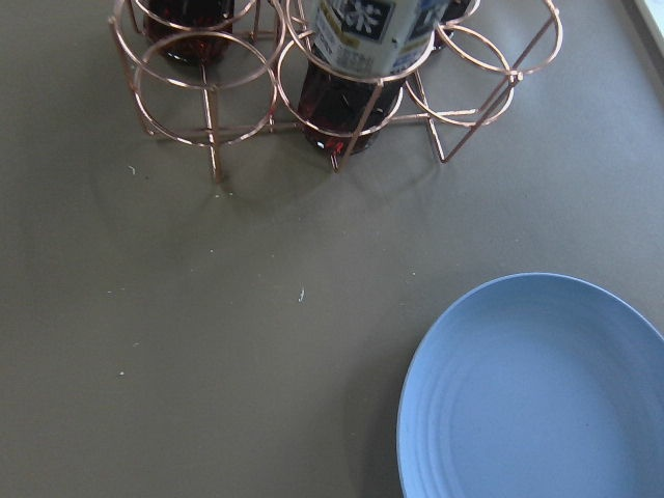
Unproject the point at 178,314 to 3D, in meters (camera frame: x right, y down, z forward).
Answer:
(-0.098, 0.040, 0.310)

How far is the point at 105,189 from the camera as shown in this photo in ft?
1.068

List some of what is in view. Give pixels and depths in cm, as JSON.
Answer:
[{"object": "plate", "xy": [540, 406], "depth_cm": 33.3}]

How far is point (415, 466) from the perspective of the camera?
0.297 meters

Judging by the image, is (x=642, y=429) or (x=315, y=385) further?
(x=642, y=429)

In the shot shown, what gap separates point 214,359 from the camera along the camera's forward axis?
0.305m

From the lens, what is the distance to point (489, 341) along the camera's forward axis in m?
0.338

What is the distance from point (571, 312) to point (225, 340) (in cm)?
24.2

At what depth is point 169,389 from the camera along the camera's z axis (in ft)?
0.969

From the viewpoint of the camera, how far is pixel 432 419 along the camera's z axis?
1.029 feet

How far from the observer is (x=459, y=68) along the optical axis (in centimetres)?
41.4

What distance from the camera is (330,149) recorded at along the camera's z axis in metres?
0.356

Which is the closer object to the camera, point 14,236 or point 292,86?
point 14,236

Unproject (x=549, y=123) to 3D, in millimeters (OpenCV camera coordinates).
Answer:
(186, -110, 414)

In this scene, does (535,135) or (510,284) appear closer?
(510,284)

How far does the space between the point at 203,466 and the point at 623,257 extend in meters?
0.347

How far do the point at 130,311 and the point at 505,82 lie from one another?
13.68 inches

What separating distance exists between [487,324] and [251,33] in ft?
0.936
